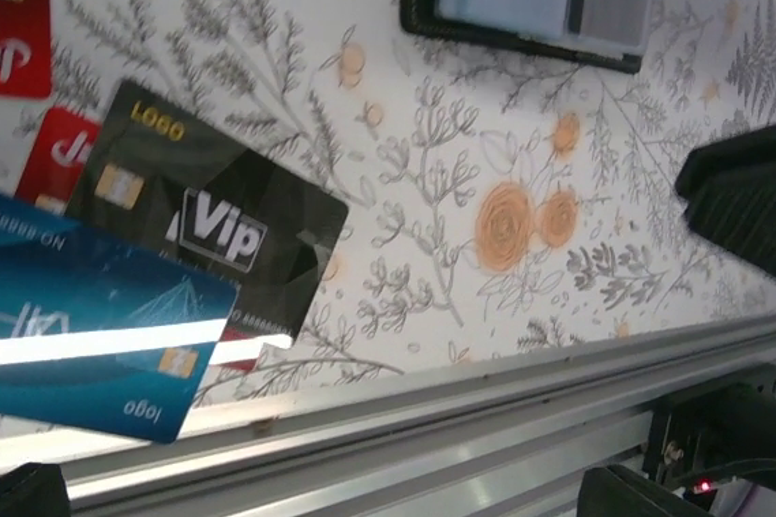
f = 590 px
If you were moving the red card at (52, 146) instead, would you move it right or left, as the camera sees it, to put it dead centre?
Right
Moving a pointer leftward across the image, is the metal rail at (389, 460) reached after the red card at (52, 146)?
No
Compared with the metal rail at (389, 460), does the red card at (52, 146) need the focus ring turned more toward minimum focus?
Yes
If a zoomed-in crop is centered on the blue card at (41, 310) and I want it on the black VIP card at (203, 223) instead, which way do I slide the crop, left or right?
Right
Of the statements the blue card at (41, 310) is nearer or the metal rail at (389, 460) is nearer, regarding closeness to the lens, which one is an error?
The metal rail is nearer
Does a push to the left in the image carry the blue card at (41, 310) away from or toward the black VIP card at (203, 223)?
Away from
